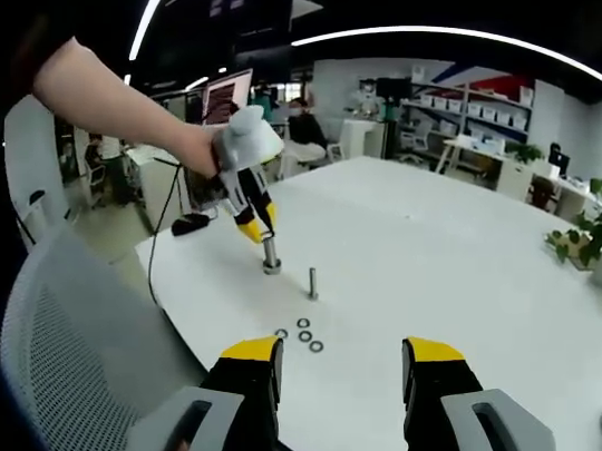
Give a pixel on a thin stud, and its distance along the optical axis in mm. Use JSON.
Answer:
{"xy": [312, 283], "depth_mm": 348}

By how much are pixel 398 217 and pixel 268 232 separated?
371 millimetres

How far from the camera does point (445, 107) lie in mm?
3758

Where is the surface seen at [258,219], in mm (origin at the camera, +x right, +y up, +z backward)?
(-111, 15, -604)

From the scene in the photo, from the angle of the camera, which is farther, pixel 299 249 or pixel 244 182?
pixel 299 249

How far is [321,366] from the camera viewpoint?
25.5cm

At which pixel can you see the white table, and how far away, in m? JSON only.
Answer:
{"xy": [462, 260], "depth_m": 0.415}

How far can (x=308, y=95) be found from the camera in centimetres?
545.4

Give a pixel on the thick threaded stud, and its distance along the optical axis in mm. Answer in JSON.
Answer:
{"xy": [271, 254], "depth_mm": 411}

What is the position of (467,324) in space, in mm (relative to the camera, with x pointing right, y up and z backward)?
(254, -154, -274)

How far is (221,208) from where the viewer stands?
0.689m

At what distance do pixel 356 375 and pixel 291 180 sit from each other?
0.738 metres

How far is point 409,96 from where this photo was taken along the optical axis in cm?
316.0

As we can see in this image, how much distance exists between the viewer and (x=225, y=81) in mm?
765

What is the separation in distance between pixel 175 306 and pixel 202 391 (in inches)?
14.05

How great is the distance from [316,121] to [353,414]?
263.0 cm

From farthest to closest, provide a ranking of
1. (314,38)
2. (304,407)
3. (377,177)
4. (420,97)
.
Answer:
(420,97) → (314,38) → (377,177) → (304,407)

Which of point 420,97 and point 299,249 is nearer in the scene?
point 299,249

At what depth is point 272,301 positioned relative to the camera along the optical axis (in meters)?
0.364

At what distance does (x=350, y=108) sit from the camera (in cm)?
510.0
